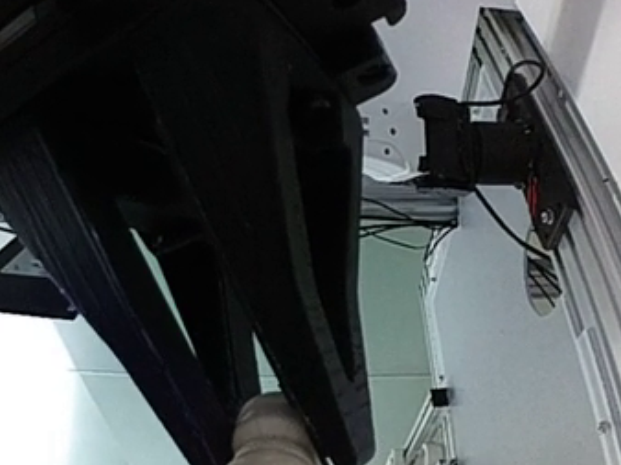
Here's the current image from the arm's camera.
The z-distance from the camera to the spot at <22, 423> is 96.3 in.
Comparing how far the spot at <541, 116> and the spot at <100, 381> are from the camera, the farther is the spot at <100, 381>.
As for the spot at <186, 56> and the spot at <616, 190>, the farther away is the spot at <616, 190>.
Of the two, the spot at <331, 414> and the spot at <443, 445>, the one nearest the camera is the spot at <331, 414>.
